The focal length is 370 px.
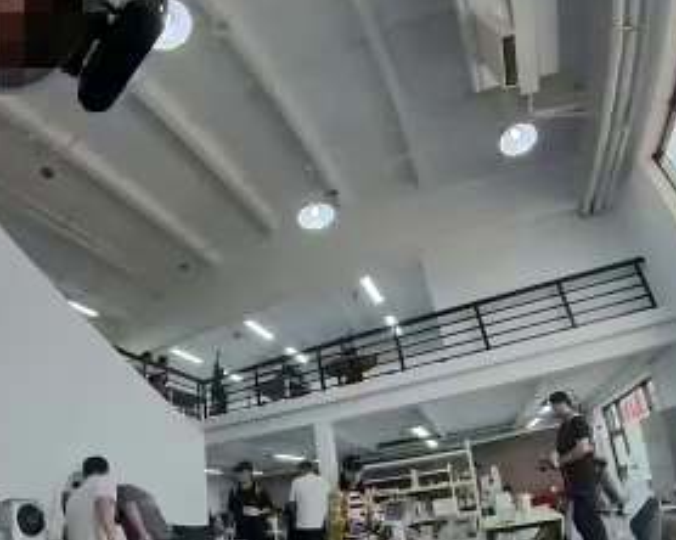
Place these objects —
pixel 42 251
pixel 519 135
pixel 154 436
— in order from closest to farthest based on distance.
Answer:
pixel 154 436 → pixel 519 135 → pixel 42 251

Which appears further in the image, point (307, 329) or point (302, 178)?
point (307, 329)

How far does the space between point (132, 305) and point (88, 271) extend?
1.470m

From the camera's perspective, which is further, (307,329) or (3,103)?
(307,329)

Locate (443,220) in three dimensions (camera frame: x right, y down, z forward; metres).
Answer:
(1.811, -0.892, 6.602)

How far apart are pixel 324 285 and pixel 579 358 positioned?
170.60 inches

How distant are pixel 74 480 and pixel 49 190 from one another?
5150 millimetres

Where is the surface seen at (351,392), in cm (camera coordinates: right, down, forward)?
(23.7, 183.9, 542.9)

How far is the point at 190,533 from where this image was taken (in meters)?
2.578

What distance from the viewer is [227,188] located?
249.50 inches

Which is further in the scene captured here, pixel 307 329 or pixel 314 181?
pixel 307 329

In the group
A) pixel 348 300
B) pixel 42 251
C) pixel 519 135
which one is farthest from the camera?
pixel 348 300

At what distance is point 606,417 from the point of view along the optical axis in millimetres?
7390

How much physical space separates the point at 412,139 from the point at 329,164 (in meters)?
1.330

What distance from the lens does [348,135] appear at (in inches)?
234.66

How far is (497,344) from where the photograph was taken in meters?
5.324

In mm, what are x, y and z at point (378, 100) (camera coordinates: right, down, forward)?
(611, -2480, 5576)

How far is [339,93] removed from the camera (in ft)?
17.749

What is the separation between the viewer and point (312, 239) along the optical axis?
726.2 centimetres

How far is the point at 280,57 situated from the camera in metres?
4.866

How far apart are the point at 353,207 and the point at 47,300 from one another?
17.909ft

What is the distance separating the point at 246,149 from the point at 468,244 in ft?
12.668

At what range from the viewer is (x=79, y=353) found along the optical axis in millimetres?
2748
